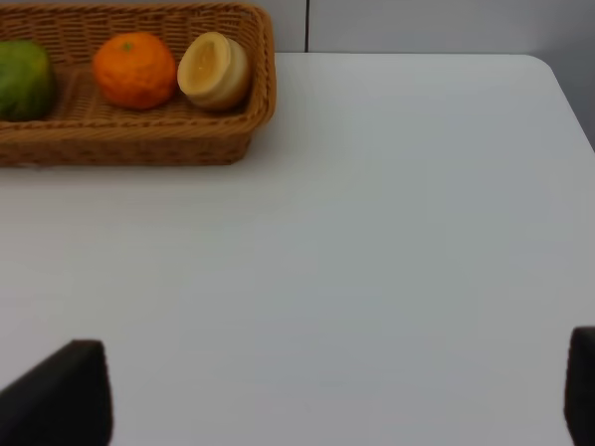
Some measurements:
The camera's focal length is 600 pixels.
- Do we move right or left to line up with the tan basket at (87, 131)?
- Left.
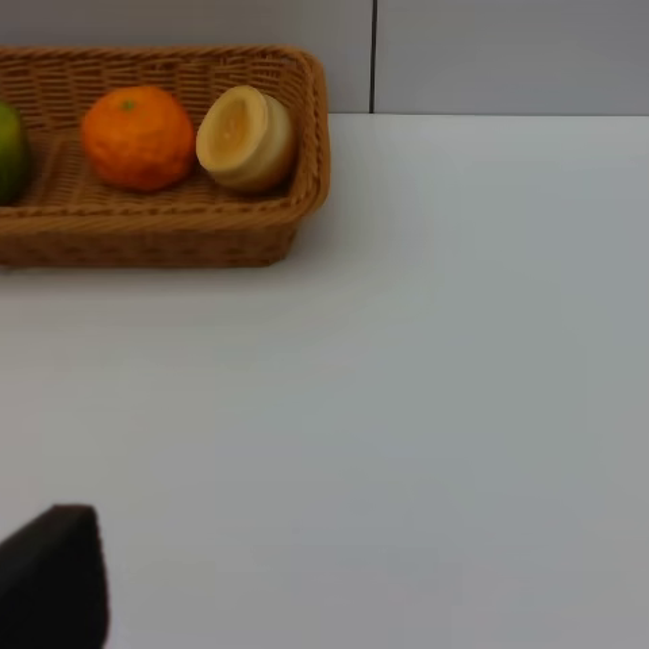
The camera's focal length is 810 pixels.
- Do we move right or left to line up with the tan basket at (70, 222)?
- Left.
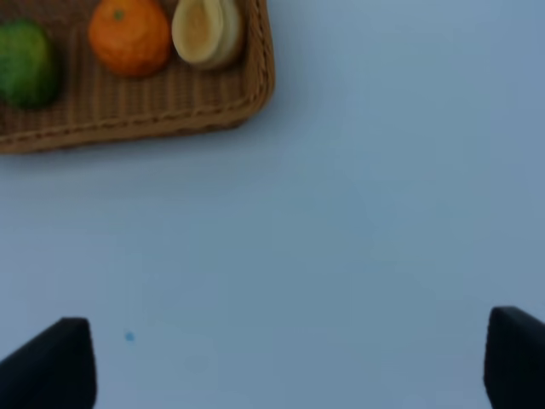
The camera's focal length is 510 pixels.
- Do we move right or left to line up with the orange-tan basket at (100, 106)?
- Left.
